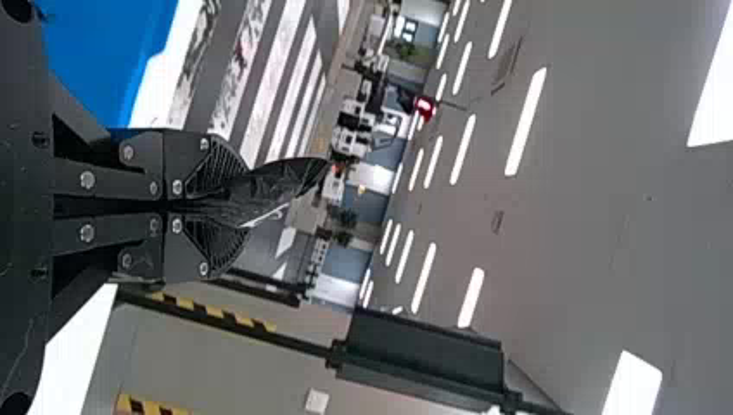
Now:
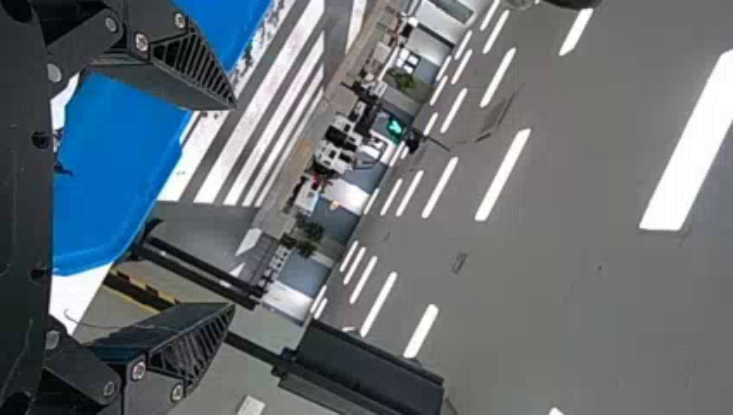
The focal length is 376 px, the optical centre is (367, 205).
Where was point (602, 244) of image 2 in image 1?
[647, 173]
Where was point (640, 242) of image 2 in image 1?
[688, 161]
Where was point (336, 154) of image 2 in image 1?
[352, 139]
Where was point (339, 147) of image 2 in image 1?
[354, 131]
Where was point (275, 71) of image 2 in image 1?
[272, 68]
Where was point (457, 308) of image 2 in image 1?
[504, 267]
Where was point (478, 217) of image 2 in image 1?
[507, 172]
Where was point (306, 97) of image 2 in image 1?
[310, 88]
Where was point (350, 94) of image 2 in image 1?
[353, 75]
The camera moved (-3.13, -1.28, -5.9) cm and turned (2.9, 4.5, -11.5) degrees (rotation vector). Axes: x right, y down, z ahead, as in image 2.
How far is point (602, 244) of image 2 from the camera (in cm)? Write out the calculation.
In image 1: (647, 173)
Lens distortion: small
With the camera's turn undone = (647, 173) rotated by (-2.9, -4.5, 11.5) degrees = (603, 244)
Disparity in x = 603 − 602 = 1 px, too small to triangulate
Depth by eye ≈ 242.7 cm
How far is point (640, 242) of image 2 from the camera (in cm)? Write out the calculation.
In image 1: (688, 161)
Lens distortion: small
With the camera's turn undone = (688, 161) rotated by (-2.9, -4.5, 11.5) degrees = (640, 240)
Disparity in y = 240 − 242 = -2 px, too small to triangulate
Depth by eye ≈ 216.1 cm
